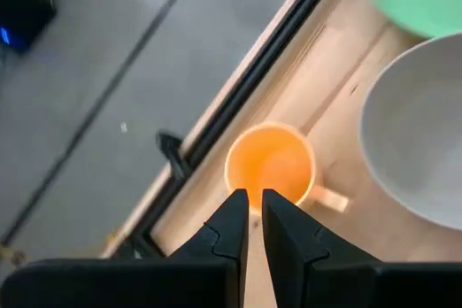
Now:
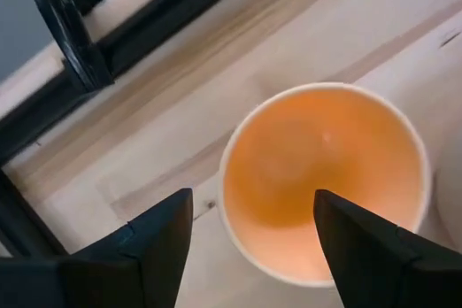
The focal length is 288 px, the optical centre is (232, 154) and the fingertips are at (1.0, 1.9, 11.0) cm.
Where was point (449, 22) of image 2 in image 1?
[352, 78]
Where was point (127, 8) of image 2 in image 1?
[192, 139]
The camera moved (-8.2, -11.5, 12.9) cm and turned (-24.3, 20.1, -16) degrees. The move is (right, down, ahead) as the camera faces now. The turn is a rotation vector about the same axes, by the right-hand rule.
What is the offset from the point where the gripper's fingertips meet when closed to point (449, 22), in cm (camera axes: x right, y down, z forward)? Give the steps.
Same point in image 1: (352, 78)
Lens distortion: small
Without the rotation = (352, 78) rotated by (24.3, -20.1, 16) degrees = (292, -33)
Shift in x = 292 - 449 = -157 px
Pixels from centre = 292 - 232 = 60 px
Depth = (focal length * move right - pixels from centre * move ahead) / shift = (288 * (-8.2) - 60 * 12.9) / (-157) = (-2361.6 - 774) / (-157) = -3135.6 / (-157) = 20.0 cm
Right of the camera: about 15.4 cm
Down from the camera: about -9.3 cm
From the fingertips = (right, down, depth) - fingertips = (15.4, -9.3, 20.0) - (1.0, 1.9, 11.0) = (14.4, -11.2, 9.0) cm
Between the fingers? no
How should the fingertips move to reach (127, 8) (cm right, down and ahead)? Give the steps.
Same point in image 1: (192, 139)
Lens distortion: small
Without the rotation = (192, 139) rotated by (24.3, -20.1, 16) degrees = (92, -37)
Shift in y = -37 - 8 = -45 px
Pixels from centre = -37 - 154 = -191 px
Depth = (focal length * move down - pixels from centre * move ahead) / shift = (288 * (-11.5) - (-191) * 12.9) / (-45) = (-3312 - (-2463.9)) / (-45) = -848.1 / (-45) = 18.8 cm
Right of the camera: about -7.0 cm
Down from the camera: about -9.6 cm
From the fingertips = (right, down, depth) - fingertips = (-7.0, -9.6, 18.8) - (1.0, 1.9, 11.0) = (-8.0, -11.5, 7.8) cm
Between the fingers? no
